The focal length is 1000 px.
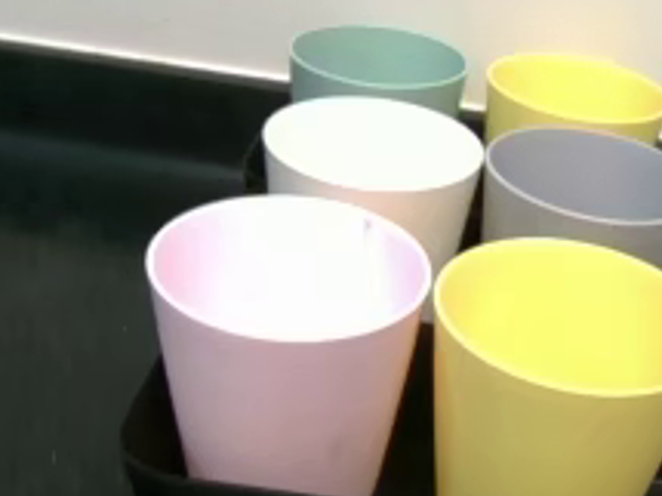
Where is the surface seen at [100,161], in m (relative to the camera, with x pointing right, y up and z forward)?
(-0.114, 0.042, 0.529)

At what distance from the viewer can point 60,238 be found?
46.0 centimetres

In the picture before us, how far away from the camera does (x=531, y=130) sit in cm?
36.7

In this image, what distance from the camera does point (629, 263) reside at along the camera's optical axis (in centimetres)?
28.1

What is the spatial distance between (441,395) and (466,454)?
1.7cm

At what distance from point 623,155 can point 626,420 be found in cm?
15.1

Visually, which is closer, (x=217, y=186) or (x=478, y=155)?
(x=478, y=155)

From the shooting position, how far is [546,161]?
370mm

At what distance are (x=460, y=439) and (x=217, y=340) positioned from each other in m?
0.071

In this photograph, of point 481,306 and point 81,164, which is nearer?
point 481,306

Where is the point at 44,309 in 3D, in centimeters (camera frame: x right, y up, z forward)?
(-11.1, -2.5, 40.9)

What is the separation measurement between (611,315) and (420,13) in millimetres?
231

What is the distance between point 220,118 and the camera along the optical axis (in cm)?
50.9

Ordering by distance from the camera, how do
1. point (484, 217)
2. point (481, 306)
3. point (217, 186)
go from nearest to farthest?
point (481, 306) → point (484, 217) → point (217, 186)

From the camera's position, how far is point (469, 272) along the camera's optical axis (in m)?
0.280

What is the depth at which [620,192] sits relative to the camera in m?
0.364

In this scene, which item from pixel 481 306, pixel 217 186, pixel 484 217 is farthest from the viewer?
pixel 217 186

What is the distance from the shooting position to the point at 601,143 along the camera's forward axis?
1.199 ft

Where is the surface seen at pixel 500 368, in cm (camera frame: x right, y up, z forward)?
(4.2, -2.9, 24.1)

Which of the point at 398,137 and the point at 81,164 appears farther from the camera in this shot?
the point at 81,164

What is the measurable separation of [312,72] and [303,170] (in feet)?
0.319

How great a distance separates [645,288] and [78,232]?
274mm

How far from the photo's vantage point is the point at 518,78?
43.5cm
